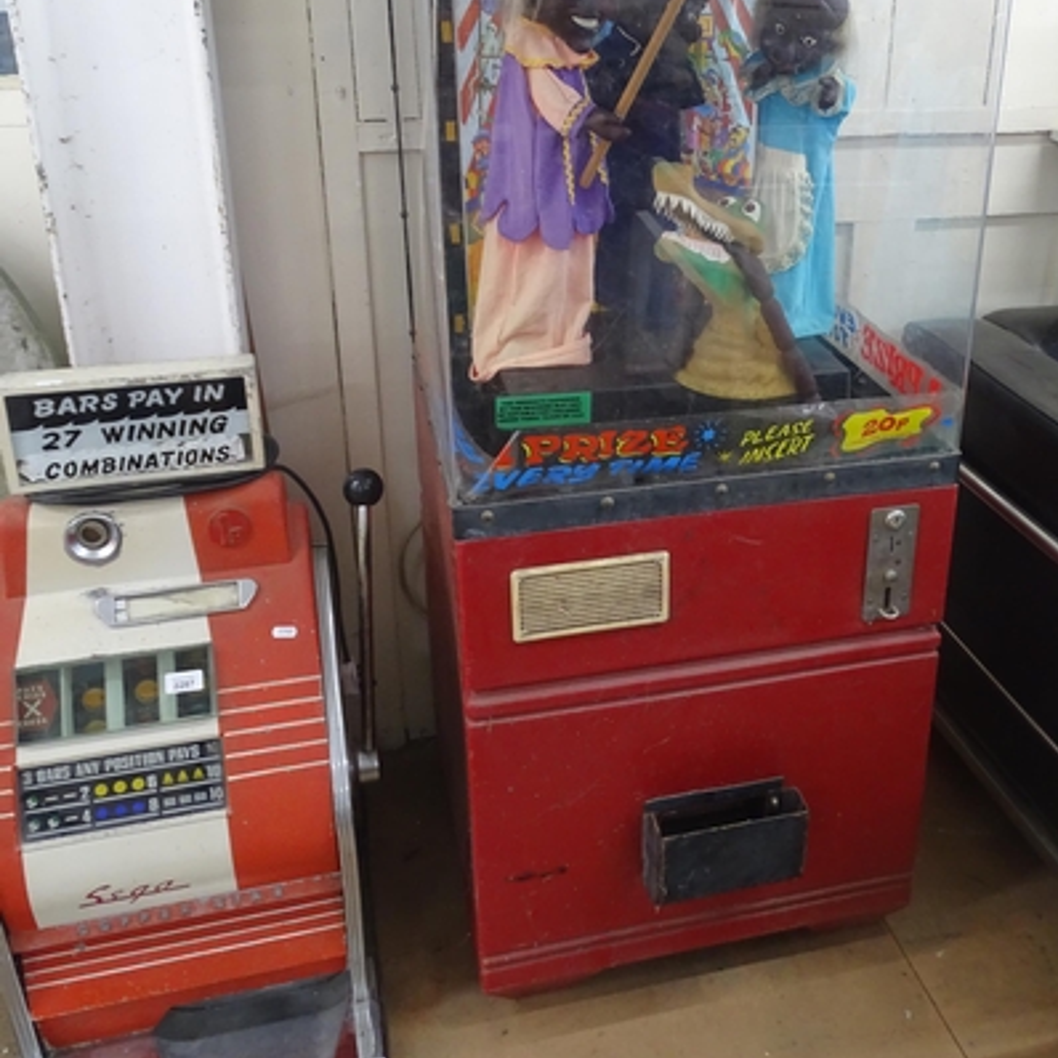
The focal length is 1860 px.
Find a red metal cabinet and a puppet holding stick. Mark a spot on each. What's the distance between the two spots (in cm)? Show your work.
Red metal cabinet: pixel (681, 727), depth ≈ 197.4 cm
Puppet holding stick: pixel (546, 158), depth ≈ 185.1 cm
Difference across the image ≈ 60.3 cm
Depth difference = 197.4 - 185.1 = 12.3 cm
Distance = √(difference across the image² + depth difference²) = √(60.3² + 12.3²) = 61.5 cm
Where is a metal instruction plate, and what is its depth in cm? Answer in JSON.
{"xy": [120, 790], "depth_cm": 181.9}
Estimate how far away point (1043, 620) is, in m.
2.192
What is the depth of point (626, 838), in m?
2.006
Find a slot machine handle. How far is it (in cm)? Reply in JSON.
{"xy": [365, 588], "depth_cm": 207.4}
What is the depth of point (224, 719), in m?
1.848
